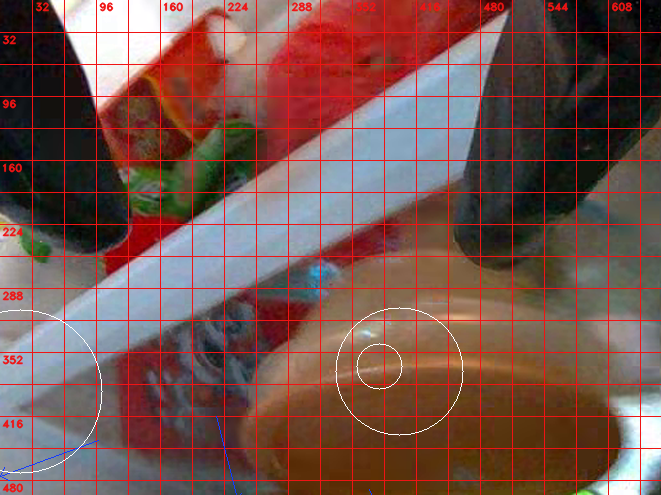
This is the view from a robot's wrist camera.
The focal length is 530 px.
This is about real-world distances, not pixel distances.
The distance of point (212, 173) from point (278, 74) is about 7.6 cm.
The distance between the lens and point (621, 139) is 6.3 cm.
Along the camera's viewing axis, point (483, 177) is 8.3 cm out.
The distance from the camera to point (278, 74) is 30.3 cm.
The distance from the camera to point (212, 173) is 33.4 cm.
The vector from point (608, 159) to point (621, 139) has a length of 0.3 cm.
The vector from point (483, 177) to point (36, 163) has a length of 6.5 cm.
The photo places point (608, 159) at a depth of 6.5 cm.
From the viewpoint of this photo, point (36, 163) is 7.2 cm away.
